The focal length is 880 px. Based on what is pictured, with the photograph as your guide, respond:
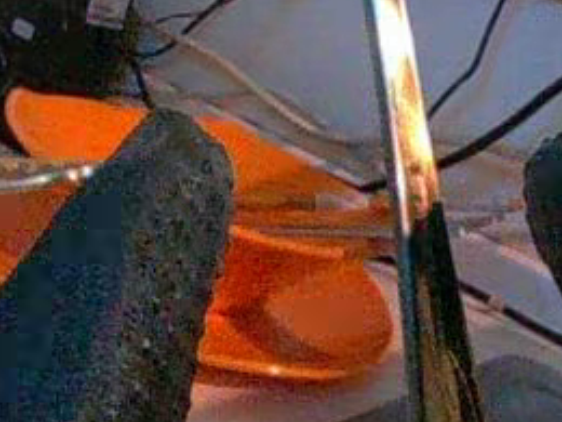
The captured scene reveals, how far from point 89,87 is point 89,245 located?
25.31 inches

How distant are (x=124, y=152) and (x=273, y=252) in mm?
258

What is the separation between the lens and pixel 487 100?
1.755 ft

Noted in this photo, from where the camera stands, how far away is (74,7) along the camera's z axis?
664 mm

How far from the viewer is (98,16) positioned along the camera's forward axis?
682 millimetres

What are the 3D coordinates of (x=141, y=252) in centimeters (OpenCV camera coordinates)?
(-1.2, 0.3, 7.7)

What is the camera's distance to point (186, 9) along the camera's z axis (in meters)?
0.706

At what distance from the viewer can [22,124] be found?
0.396m

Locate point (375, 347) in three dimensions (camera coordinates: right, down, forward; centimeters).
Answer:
(4.3, 6.0, 40.4)

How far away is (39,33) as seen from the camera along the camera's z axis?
2.151 feet

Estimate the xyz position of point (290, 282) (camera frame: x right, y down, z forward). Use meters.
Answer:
(0.004, 0.031, 0.398)

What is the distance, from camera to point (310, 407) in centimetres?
36.1

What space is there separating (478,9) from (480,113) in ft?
0.220

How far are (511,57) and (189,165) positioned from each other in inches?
18.37

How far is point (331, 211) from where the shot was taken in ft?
1.417

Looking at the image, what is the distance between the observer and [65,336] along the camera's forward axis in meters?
0.068

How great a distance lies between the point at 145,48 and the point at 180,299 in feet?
2.184
